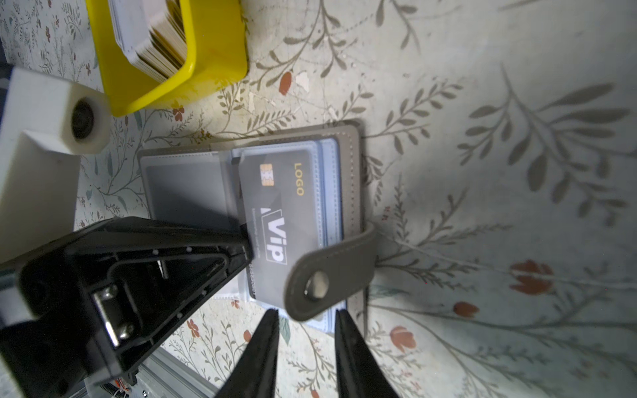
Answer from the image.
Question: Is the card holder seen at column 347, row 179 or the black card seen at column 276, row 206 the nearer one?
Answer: The card holder

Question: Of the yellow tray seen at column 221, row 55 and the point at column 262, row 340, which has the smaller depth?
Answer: The point at column 262, row 340

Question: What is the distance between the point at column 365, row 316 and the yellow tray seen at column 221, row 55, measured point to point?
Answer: 141 millimetres

